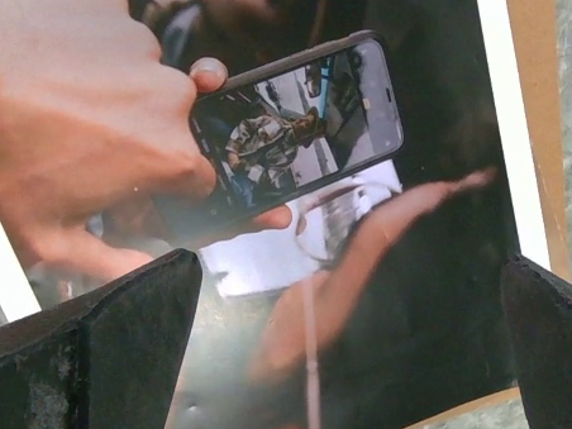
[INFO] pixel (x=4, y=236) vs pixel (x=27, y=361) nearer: Pixel (x=27, y=361).
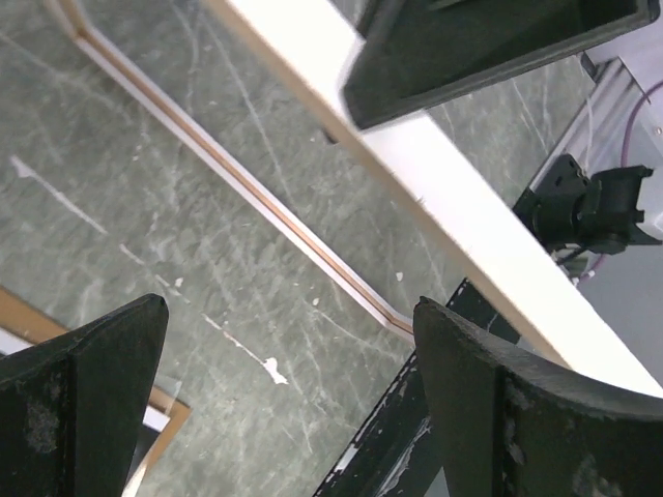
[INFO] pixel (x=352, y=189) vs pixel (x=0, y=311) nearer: Pixel (x=0, y=311).
